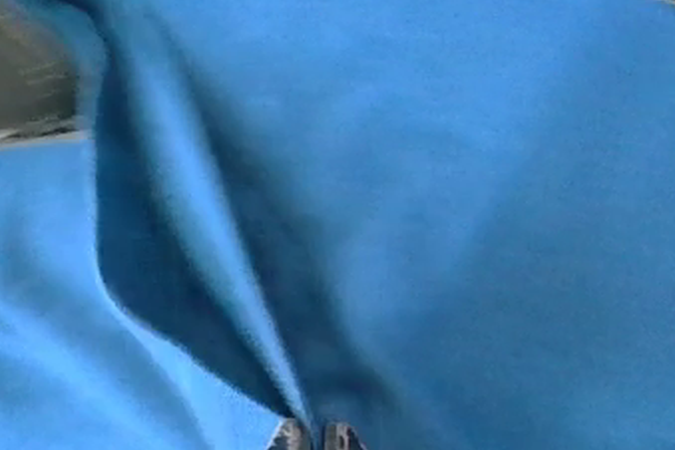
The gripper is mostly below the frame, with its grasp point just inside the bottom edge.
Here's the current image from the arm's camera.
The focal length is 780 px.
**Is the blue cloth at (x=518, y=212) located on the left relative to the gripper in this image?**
nope

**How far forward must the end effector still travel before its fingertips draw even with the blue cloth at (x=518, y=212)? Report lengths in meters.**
Approx. 0.031 meters.

